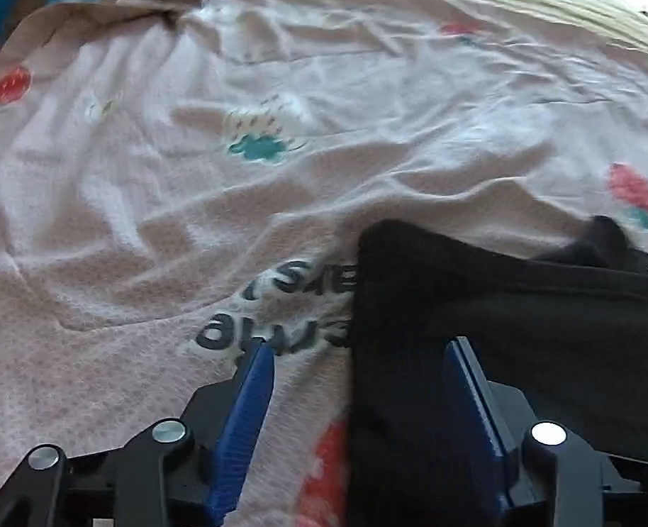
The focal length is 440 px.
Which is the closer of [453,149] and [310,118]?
[453,149]

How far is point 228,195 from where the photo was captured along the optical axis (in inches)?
9.18

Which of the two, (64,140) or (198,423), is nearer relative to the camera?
(198,423)

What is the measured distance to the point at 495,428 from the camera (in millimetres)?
76

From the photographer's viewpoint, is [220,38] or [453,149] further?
[220,38]

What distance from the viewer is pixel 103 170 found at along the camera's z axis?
0.240m

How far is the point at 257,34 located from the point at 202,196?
22.6 cm

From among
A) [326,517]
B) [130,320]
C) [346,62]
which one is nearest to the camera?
[326,517]

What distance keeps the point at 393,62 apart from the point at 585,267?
249mm

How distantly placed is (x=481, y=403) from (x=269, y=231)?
0.154 metres

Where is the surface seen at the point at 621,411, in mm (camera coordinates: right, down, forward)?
(125, 66, 148)

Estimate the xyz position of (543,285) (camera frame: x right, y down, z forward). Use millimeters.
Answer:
(109, 12, 198)

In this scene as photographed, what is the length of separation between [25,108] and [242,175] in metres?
0.215

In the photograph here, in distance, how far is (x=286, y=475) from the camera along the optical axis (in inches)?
5.91

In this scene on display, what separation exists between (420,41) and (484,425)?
15.77 inches

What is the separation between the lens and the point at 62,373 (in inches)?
6.54

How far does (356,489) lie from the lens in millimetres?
136

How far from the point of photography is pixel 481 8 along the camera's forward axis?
46.1 cm

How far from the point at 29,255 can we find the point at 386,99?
0.268 meters

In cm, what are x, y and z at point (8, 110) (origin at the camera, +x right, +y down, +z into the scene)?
(-27.0, -12.4, 28.2)

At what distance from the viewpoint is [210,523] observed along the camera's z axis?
0.211 feet

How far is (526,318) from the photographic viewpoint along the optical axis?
0.180 meters

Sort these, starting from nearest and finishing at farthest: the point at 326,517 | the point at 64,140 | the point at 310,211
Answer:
the point at 326,517, the point at 310,211, the point at 64,140
